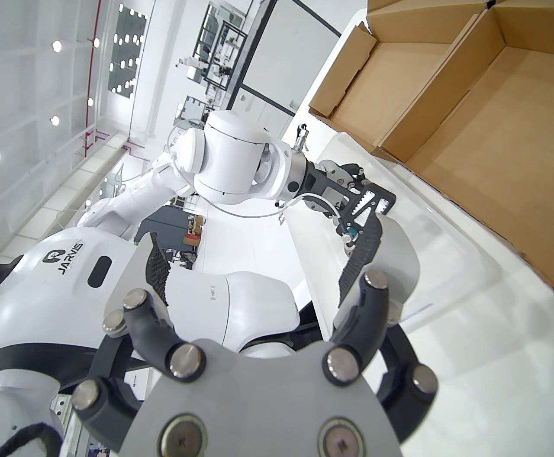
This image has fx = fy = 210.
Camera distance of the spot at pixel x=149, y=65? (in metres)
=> 5.28 meters
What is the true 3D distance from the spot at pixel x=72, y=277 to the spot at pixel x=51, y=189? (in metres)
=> 7.12 meters
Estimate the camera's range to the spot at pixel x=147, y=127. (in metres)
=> 6.18 meters
